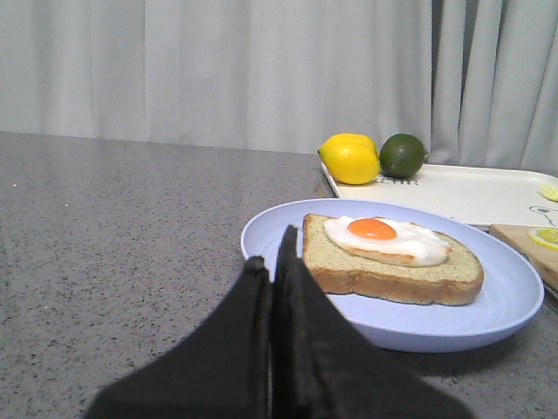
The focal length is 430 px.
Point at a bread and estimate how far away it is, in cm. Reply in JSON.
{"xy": [452, 283], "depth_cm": 30.9}
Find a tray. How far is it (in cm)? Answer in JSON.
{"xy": [479, 196], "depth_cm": 60.1}
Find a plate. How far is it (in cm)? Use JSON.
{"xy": [508, 300], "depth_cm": 31.5}
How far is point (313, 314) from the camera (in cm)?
8.2
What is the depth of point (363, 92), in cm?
76.2
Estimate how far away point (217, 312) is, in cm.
8.4
